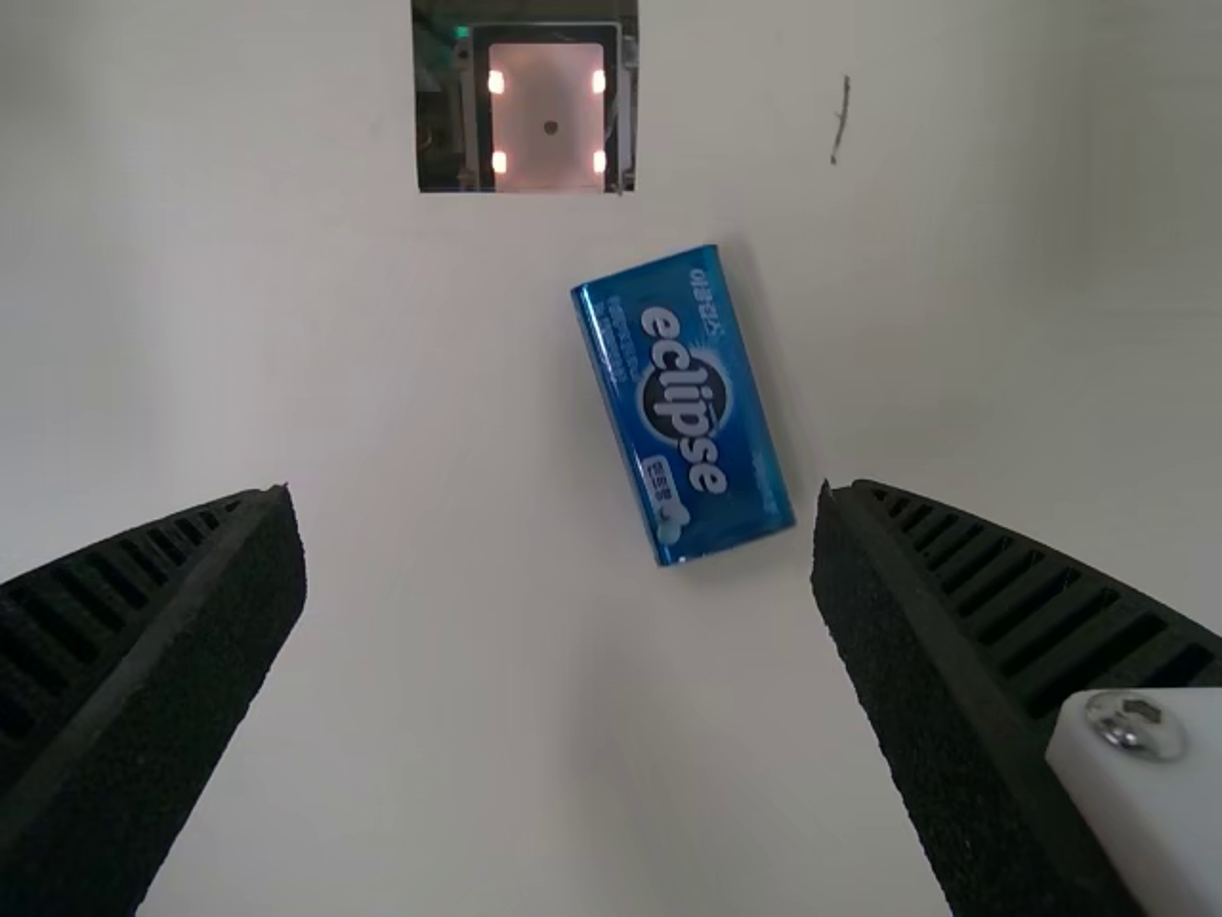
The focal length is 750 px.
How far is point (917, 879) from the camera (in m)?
0.230
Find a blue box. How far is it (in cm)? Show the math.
Location: (659, 323)
Opposite edges: (642, 266), (727, 546)
Span in pixels = √((727 − 642)² + (546 − 266)²) = 293 px
Physical span ≈ 7.3 cm
Distance = focal length × physical span ÷ span in pixels = 750 × 7.3 ÷ 293 = 18.7 cm
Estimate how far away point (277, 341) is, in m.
0.201
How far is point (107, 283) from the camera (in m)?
0.198
